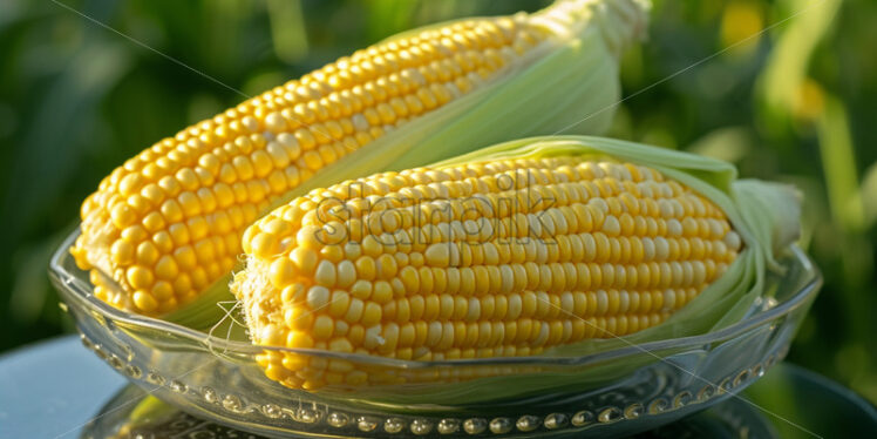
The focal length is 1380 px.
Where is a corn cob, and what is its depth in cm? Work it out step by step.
Pixel: (494, 259)
Edges: (236, 292), (794, 217)
Apparent size = √((794 − 236)² + (292 − 217)²) = 563 px
Physical size ≈ 17.0 cm
Distance = focal length × physical size / apparent size = 1380 × 17.0 / 563 = 41.7 cm
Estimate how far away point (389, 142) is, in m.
0.491
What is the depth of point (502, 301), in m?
0.413
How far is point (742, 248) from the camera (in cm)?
48.0
